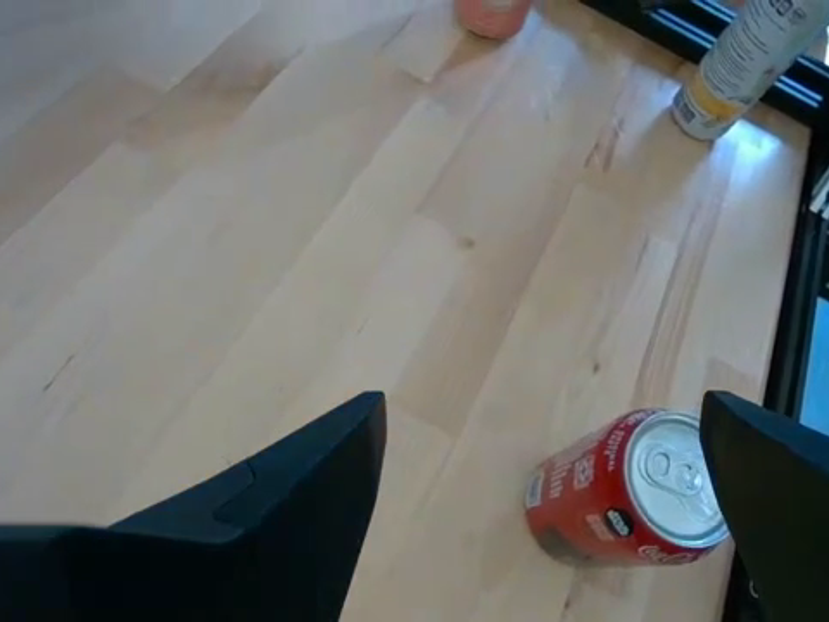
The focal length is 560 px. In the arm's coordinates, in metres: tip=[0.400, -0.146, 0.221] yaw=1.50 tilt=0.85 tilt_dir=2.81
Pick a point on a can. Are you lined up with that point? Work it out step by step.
Can: pixel (622, 510)
Going straight down, the gripper lands at: (389, 531)
Gap right in the image ≈ 0.078 m
Gap up in the image ≈ -0.001 m
Image right, in the arm's axes = (cos(yaw), sin(yaw)) = (cos(1.50), sin(1.50)) = (0.071, 0.997)
Image up, in the arm's axes = (-sin(yaw), cos(yaw)) = (-0.997, 0.071)
Move = gap right * image right + gap up * image up = 0.078 * (0.071, 0.997) + (-0.001) * (-0.997, 0.071) = (0.007, 0.078) m
New position = tip + move = (0.400, -0.146) + (0.007, 0.078) = (0.407, -0.068) m
Length of the move = sqrt(0.007^2 + 0.078^2) = 0.078 m
Lined up (within 0.02 m)? 0.078 >= 0.02, so no
